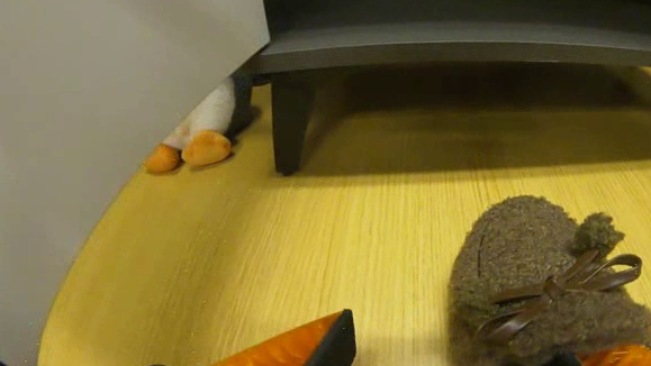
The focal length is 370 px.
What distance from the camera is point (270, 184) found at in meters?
0.285

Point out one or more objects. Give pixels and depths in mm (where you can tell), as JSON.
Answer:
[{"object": "plush toy", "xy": [201, 135], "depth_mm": 310}, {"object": "open shoe cabinet", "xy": [499, 38], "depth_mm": 172}, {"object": "brown fuzzy shoe", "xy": [538, 275]}, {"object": "wooden floor", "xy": [352, 223], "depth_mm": 237}]

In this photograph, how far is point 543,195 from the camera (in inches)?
8.67

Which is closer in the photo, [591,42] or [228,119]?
[591,42]

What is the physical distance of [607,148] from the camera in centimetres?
23.6

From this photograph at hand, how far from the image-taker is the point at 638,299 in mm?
138

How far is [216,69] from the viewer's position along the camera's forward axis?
0.536 feet

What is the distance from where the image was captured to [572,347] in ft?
0.299

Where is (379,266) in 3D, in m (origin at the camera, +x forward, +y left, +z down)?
(0.207, -0.030, 0.056)

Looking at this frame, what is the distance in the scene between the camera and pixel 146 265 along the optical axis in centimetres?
24.3

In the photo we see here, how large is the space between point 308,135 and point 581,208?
9.43 inches

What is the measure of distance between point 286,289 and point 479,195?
148 millimetres

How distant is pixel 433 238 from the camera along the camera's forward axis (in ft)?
0.703

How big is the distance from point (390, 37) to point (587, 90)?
279 millimetres

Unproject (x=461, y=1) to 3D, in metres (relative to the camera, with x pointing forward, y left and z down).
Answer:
(0.256, -0.106, -0.179)

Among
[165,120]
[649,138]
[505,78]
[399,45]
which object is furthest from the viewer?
[505,78]

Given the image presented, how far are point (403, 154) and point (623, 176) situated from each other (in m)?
0.184

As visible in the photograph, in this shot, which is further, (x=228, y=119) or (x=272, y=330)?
(x=228, y=119)
